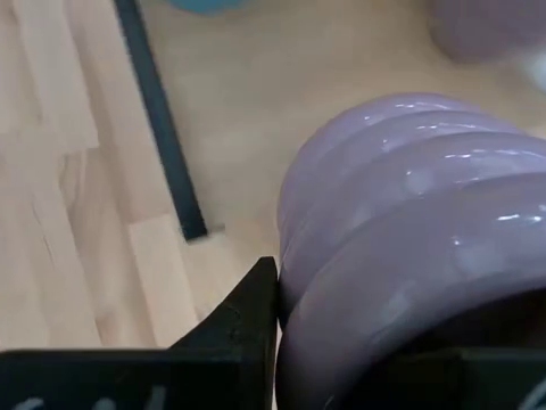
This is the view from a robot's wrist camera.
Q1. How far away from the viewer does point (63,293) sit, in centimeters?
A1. Point (63,293) sits about 32.7cm away.

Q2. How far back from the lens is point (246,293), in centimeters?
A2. It's about 7.8cm away.

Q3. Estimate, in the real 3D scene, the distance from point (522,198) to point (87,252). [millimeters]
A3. 345mm

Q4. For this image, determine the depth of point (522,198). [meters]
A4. Roughly 0.063m from the viewpoint.

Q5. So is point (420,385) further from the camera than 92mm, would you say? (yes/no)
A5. no

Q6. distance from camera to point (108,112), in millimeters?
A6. 340mm, roughly.

